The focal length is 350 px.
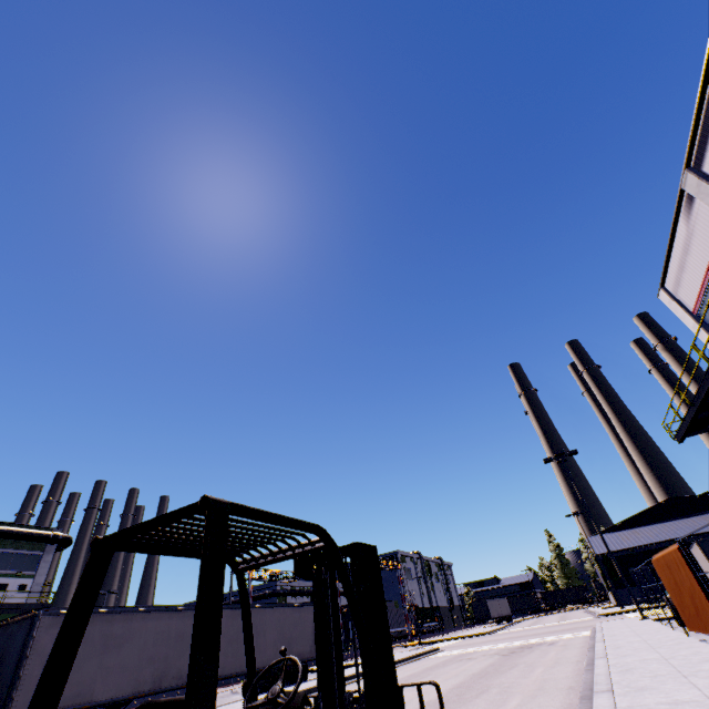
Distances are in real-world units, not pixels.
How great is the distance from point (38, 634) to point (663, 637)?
825 inches

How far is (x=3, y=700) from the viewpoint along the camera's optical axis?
10656 millimetres

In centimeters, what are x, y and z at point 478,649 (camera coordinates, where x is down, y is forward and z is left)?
(1935, 2323, -810)

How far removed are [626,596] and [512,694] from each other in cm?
5204

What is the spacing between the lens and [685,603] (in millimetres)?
9922

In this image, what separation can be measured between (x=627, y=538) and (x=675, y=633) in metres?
42.2

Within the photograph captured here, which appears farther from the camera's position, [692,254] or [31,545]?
[31,545]

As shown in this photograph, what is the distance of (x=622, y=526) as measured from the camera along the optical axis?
4847cm

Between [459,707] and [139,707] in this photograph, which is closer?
[139,707]

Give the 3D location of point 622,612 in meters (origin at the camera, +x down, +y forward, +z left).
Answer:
(25.38, 34.94, -26.37)

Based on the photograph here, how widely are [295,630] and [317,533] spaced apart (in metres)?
23.9

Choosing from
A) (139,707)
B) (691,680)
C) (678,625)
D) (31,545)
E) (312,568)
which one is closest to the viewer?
(139,707)

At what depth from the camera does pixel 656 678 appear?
6809 millimetres

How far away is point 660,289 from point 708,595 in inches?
715

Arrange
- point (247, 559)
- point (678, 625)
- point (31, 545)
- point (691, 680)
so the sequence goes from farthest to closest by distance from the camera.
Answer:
point (31, 545) → point (678, 625) → point (691, 680) → point (247, 559)

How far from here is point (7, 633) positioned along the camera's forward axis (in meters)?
12.3

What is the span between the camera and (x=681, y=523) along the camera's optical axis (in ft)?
145

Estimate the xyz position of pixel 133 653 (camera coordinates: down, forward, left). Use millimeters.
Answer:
(11521, 13680, 8528)

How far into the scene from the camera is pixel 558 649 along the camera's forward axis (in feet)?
53.2

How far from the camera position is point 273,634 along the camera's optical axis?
19.3 m

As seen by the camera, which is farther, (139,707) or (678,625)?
(678,625)

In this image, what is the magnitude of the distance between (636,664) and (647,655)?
1434 millimetres

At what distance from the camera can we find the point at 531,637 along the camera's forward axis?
84.2 ft
